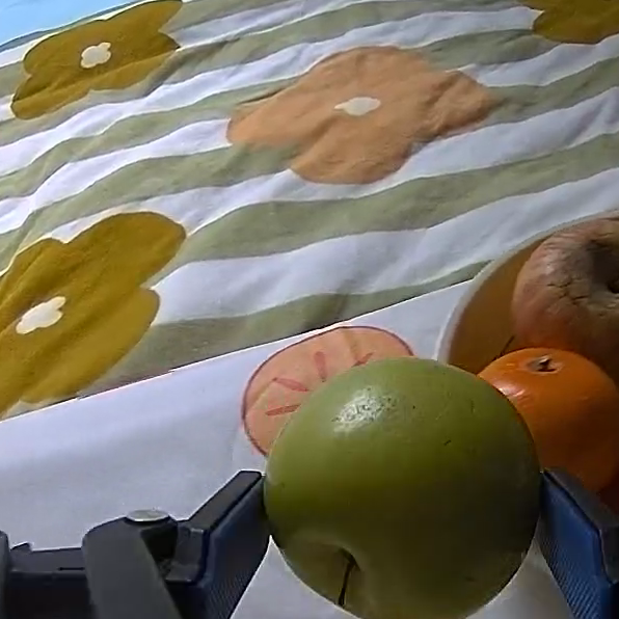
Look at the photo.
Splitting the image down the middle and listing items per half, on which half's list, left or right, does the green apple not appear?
Left
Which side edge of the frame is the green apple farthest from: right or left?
Left
